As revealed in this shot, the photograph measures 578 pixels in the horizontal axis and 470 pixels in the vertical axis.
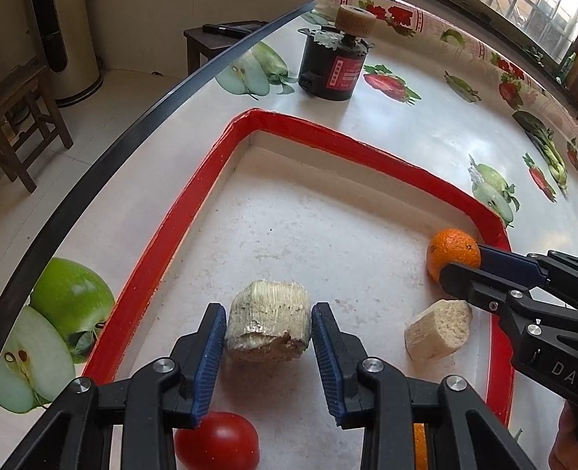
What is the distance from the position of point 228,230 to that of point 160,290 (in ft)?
0.17

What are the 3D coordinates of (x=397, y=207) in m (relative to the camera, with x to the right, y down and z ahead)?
(0.076, -0.019, 0.190)

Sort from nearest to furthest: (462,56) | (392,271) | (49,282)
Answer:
(49,282)
(392,271)
(462,56)

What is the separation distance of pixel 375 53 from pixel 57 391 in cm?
49.6

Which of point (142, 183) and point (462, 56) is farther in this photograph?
point (462, 56)

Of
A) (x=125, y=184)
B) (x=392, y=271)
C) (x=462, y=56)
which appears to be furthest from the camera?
(x=462, y=56)

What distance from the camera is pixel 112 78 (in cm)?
140.2

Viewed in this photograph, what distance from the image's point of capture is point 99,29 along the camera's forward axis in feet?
3.77

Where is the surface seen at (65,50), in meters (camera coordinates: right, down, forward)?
(-1.202, -1.035, 0.956)

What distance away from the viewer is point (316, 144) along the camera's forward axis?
7.14 inches

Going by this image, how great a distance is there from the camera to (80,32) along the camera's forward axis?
0.98 meters

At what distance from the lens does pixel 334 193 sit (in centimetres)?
18.5

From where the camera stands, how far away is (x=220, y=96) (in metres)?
0.20

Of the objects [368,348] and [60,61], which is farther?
[60,61]

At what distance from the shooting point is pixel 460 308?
0.13 m

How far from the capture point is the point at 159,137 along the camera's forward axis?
0.510 feet

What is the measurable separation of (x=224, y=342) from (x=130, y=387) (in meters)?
0.05

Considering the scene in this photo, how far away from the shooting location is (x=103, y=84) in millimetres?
1355

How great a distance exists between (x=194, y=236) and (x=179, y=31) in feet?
5.25

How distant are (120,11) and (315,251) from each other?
185.3cm

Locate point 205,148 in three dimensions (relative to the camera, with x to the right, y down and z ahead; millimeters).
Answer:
(-54, -57, 175)

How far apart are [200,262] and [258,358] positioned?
0.198 ft

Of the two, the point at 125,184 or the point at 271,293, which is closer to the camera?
the point at 271,293
